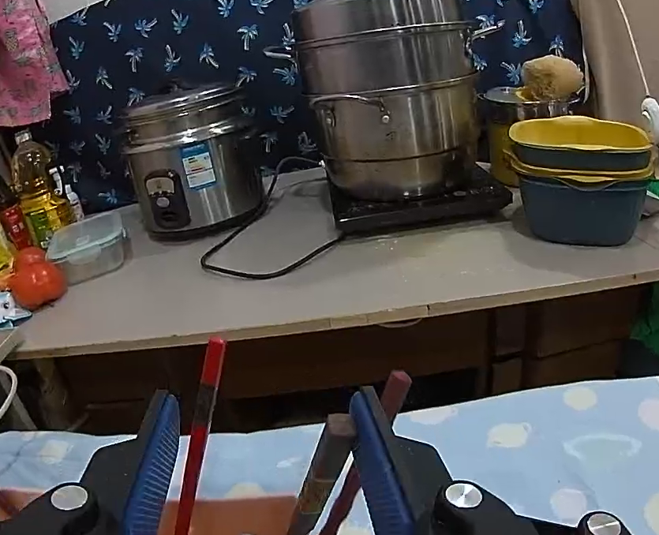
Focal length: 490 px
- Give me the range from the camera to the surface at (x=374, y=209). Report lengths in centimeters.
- 74 cm
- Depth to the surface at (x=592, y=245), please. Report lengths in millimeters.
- 620 mm
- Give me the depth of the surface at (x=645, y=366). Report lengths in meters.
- 0.72 m
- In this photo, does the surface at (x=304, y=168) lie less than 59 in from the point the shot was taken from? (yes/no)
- yes
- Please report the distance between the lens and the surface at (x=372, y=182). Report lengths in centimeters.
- 74 cm
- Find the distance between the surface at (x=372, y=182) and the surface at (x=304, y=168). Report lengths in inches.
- 17 in
